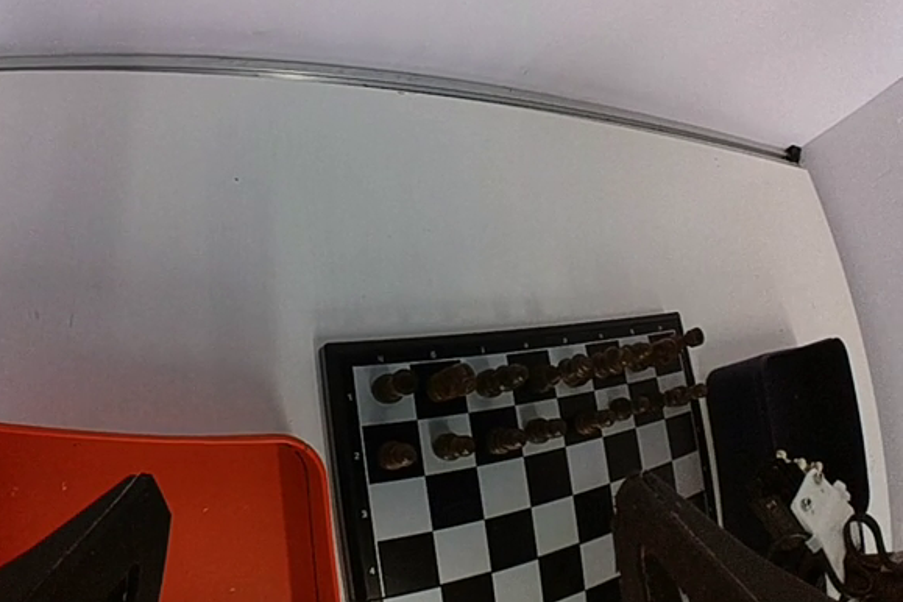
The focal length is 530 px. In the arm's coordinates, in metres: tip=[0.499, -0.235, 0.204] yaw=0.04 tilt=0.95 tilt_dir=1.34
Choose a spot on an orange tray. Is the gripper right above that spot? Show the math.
Orange tray: pixel (225, 523)
Where the gripper would land: (262, 492)
Offset right in the image ≈ -0.019 m
Offset up in the image ≈ -0.018 m
Image right, in the arm's axes = (cos(yaw), sin(yaw)) = (cos(0.04), sin(0.04)) = (0.999, 0.040)
Image up, in the arm's axes = (-sin(yaw), cos(yaw)) = (-0.040, 0.999)
Move = offset right × image right + offset up × image up = -0.019 × (0.999, 0.040) + (-0.018) × (-0.040, 0.999) = (-0.018, -0.019) m
Goal = tip + move = (0.499, -0.235) + (-0.018, -0.019) = (0.481, -0.254) m
Distance to move = √((-0.018)² + (-0.019)²) = 0.026 m
Lined up (within 0.02 m)? 0.026 ≥ 0.02, so no
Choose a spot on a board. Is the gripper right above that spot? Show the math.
Board: pixel (515, 499)
Where the gripper would land: (262, 492)
Offset right in the image ≈ 0.141 m
Offset up in the image ≈ -0.005 m
Image right, in the arm's axes = (cos(yaw), sin(yaw)) = (cos(0.04), sin(0.04)) = (0.999, 0.040)
Image up, in the arm's axes = (-sin(yaw), cos(yaw)) = (-0.040, 0.999)
Move = offset right × image right + offset up × image up = 0.141 × (0.999, 0.040) + (-0.005) × (-0.040, 0.999) = (0.141, 0.001) m
Goal = tip + move = (0.499, -0.235) + (0.141, 0.001) = (0.640, -0.234) m
Distance to move = √(0.141² + 0.001²) = 0.141 m
Lined up (within 0.02 m)? 0.141 ≥ 0.02, so no
